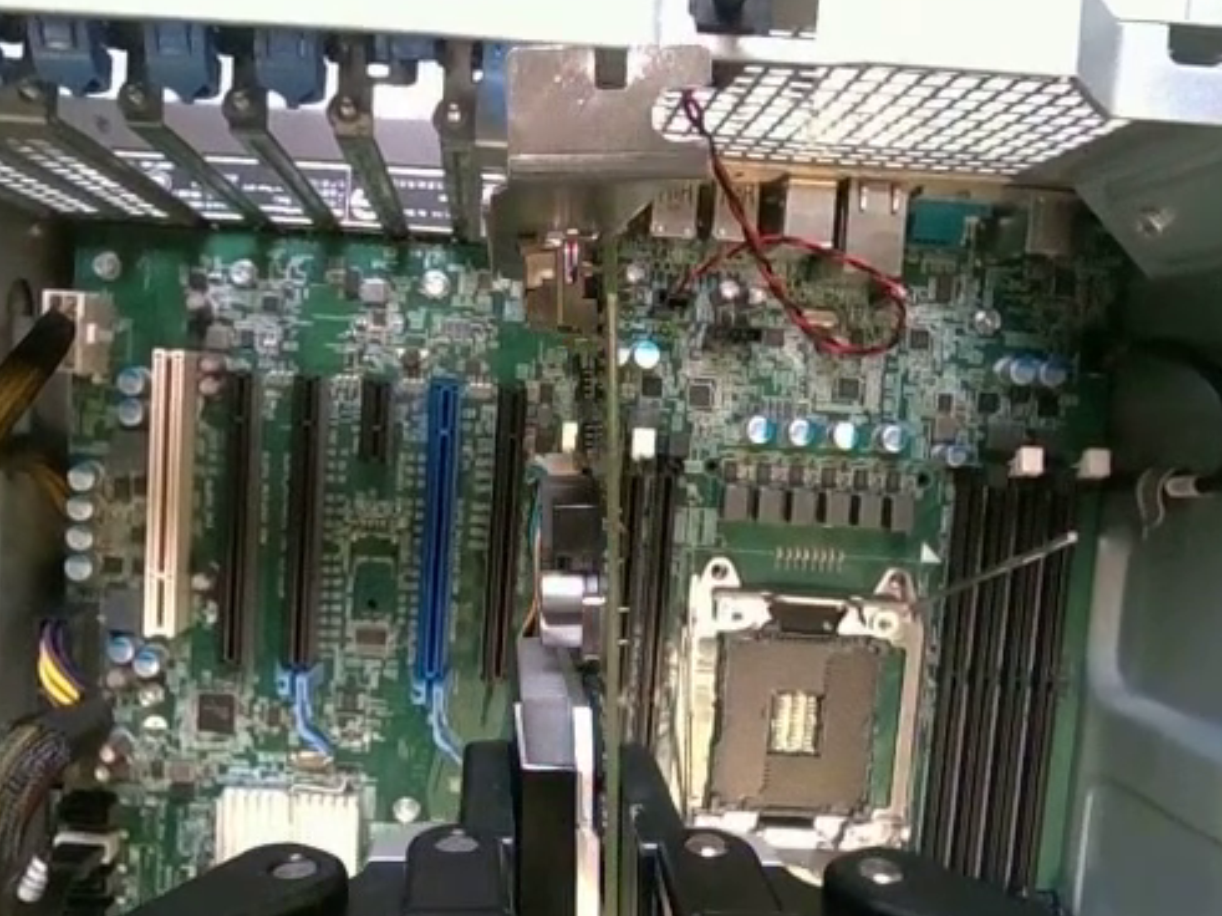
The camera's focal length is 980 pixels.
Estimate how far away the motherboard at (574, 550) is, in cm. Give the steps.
True span ≈ 30.0 cm
Edges: (65, 561), (1043, 540)
Apparent span = √((1043 - 65)² + (561 - 540)²) = 978 px
Depth = focal length · true span / apparent span = 980 · 30.0 / 978 = 30.1 cm
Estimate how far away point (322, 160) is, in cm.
21.4
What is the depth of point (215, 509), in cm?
30.1
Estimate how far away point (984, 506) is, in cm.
30.2
